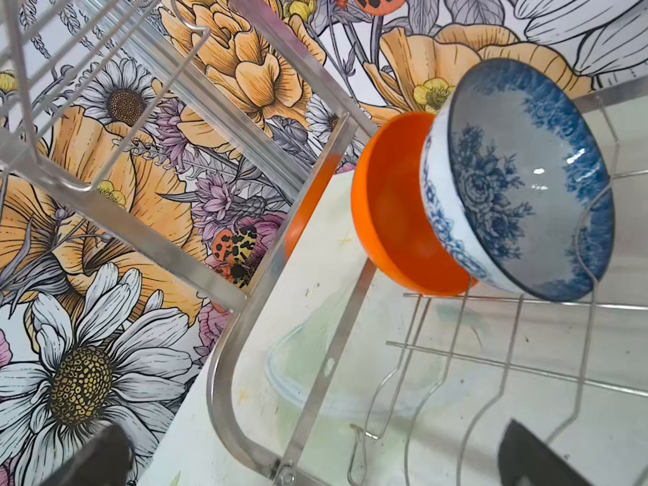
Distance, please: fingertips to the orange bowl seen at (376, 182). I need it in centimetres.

16.3cm

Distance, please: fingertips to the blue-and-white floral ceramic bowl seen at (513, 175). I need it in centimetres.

20.9cm

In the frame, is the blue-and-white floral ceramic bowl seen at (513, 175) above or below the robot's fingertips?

above

